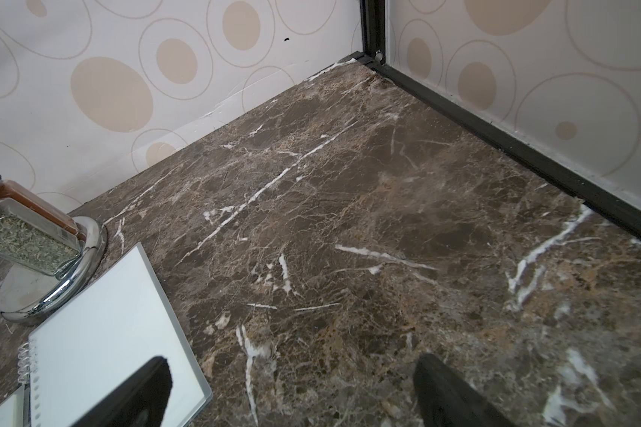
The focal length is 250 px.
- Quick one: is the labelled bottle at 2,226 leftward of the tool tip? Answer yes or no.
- yes
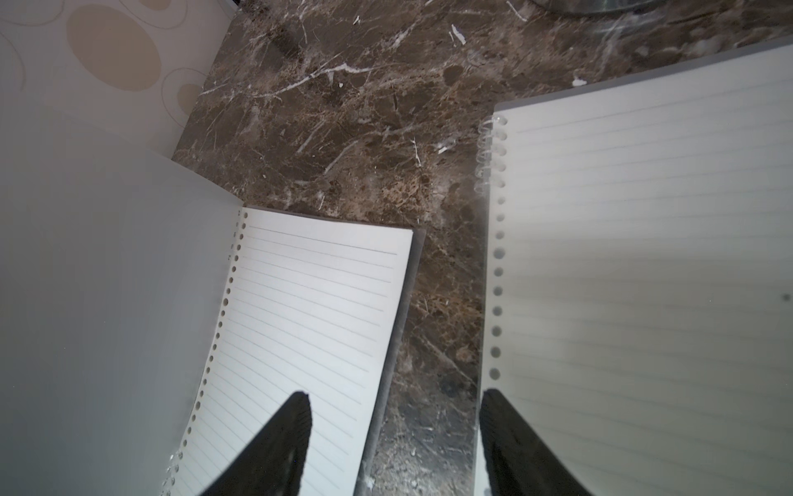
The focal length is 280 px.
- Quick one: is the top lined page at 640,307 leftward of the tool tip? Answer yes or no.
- no
